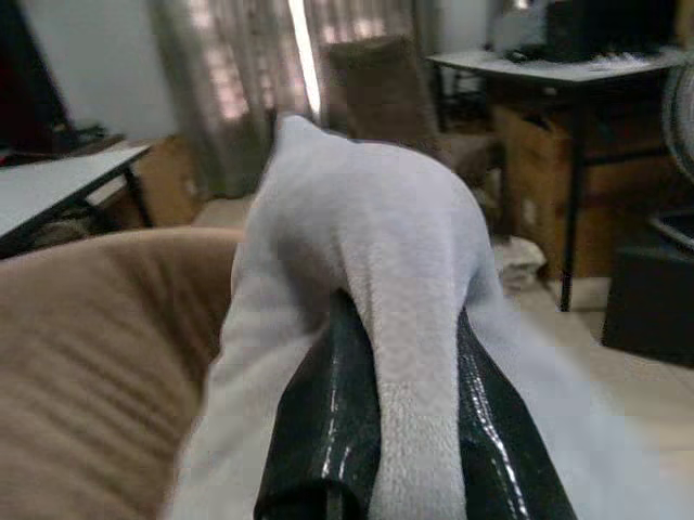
* **the grey cloth seen at column 378, row 248 distance to camera:** 0.075 metres
* **depth reading for pixel column 126, row 248:** 0.566 metres
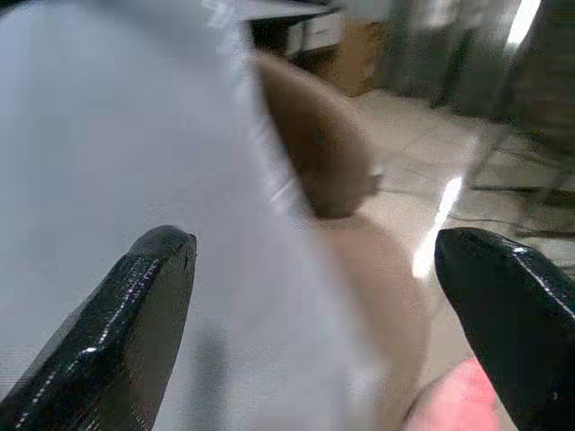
* **pixel column 123, row 352 distance to camera:** 0.061 metres
* **depth reading for pixel column 56, row 374:** 0.054 metres
